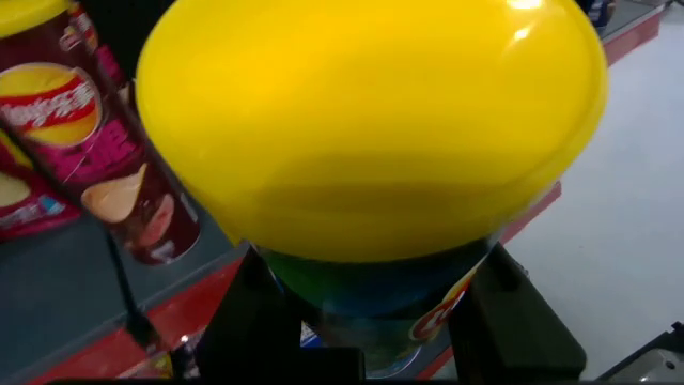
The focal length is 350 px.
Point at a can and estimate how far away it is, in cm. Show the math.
Pixel: (65, 113)
Edge pixels: (39, 160), (127, 106)
Apparent size = sqrt((127 - 39)^2 + (160 - 106)^2) = 103 px
True size: about 6.2 cm
Distance from the camera = focal length * true size / apparent size = 350 * 6.2 / 103 = 21.1 cm
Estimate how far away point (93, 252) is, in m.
0.322
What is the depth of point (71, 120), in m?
0.197
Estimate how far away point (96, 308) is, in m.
0.280
